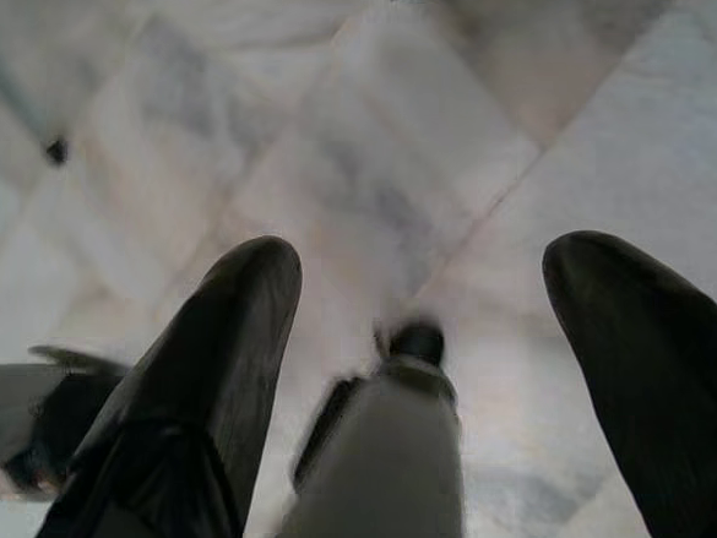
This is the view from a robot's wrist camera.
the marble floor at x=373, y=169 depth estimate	62 centimetres
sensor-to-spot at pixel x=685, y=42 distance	56 centimetres
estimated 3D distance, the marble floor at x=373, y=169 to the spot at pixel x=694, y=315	57 centimetres
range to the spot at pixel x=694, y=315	7 centimetres
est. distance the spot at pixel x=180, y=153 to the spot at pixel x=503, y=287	46 centimetres
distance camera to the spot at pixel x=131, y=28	70 centimetres
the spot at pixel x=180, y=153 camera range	67 centimetres
